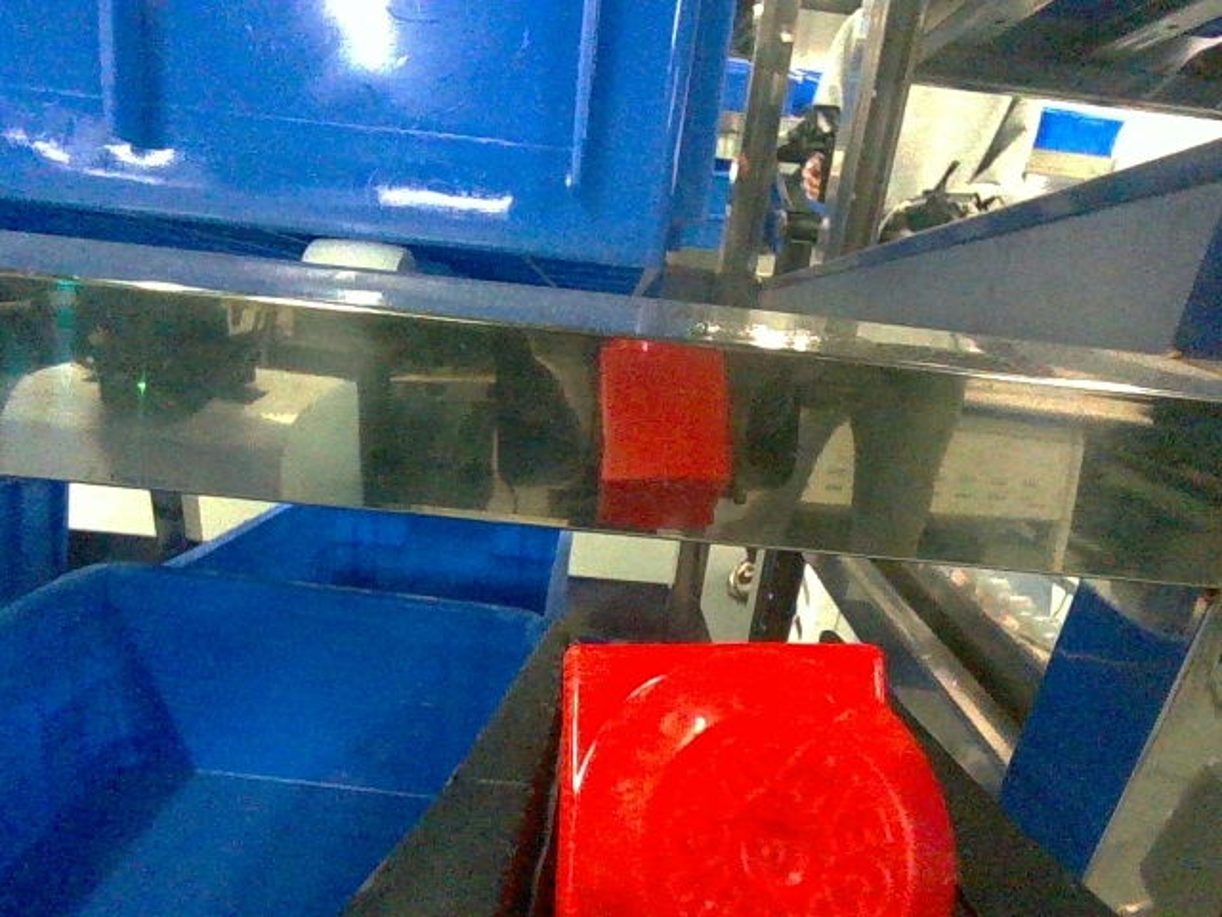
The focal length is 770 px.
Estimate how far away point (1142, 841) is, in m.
0.177
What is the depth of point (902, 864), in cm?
6.1
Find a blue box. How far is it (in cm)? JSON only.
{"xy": [184, 759], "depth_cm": 57.2}
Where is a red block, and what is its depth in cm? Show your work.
Location: (749, 778)
Endpoints: (562, 780), (934, 780)
Apparent size = 934 - 562 = 372 px
Actual size: about 3.2 cm
Distance = focal length * actual size / apparent size = 770 * 3.2 / 372 = 6.6 cm
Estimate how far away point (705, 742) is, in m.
0.065
